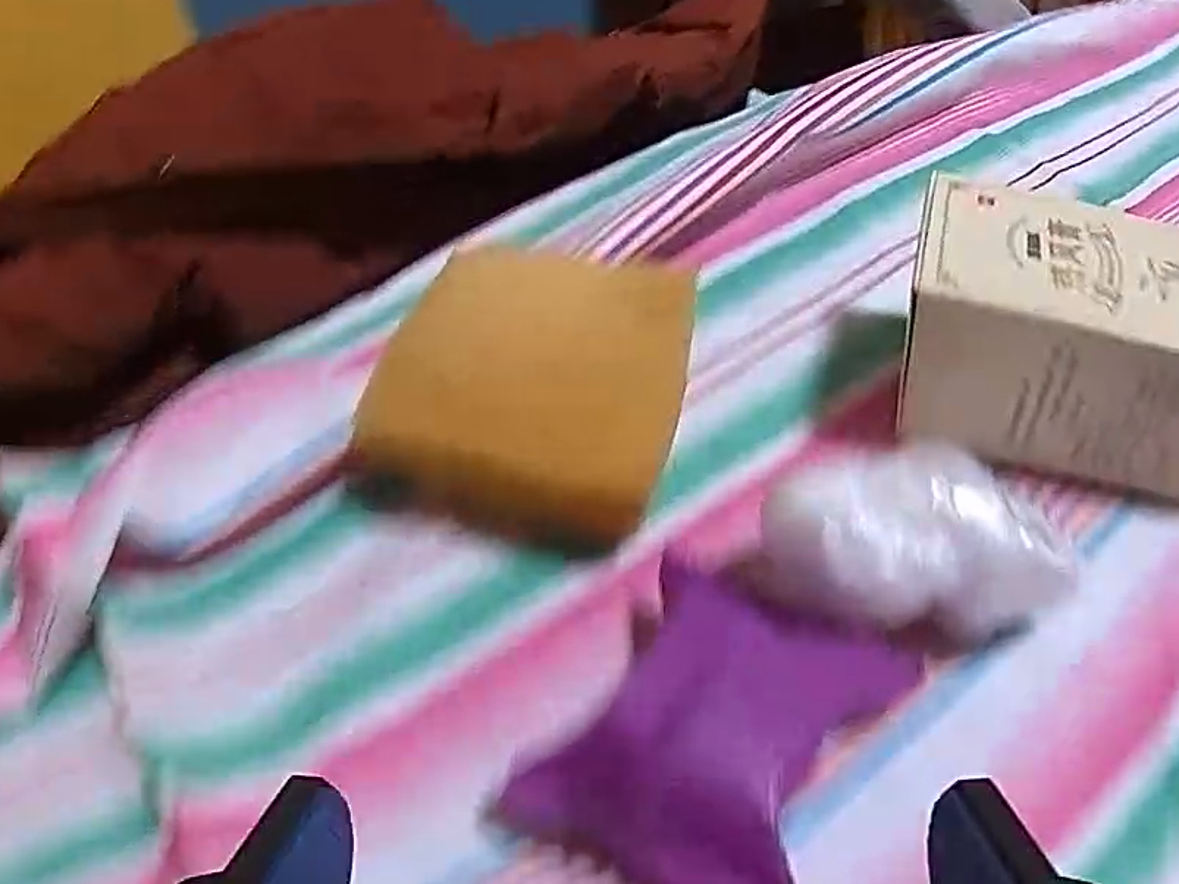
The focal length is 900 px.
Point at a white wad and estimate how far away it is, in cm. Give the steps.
Pixel: (894, 542)
Edges: (888, 630), (933, 445)
Size in the image = √((933 − 888)² + (630 − 445)²) = 190 px
Physical size ≈ 3.7 cm
Depth = focal length × physical size ÷ size in the image = 900 × 3.7 ÷ 190 = 17.5 cm
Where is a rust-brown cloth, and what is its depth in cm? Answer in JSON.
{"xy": [146, 278], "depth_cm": 31.0}
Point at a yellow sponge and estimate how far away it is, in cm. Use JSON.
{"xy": [535, 395], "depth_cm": 18.9}
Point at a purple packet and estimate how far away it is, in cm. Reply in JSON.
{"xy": [711, 762], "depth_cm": 14.4}
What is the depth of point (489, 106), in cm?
33.7
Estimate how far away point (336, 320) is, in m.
0.254
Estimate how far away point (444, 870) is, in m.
0.160
